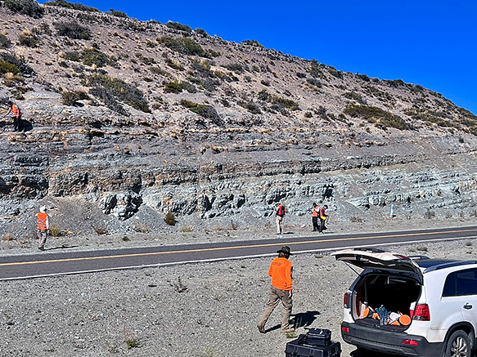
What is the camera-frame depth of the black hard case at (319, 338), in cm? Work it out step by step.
Opposite edges: (305, 336), (331, 337)
True size across the line of sight ~ 36.6 cm
Size in pixels = sqrt((331 - 305)**2 + (337 - 336)**2) = 26 px
Focal length ~ 550 px
Distance from the camera = focal length * true size / size in pixels = 550 * 36.6 / 26 = 774.2 cm
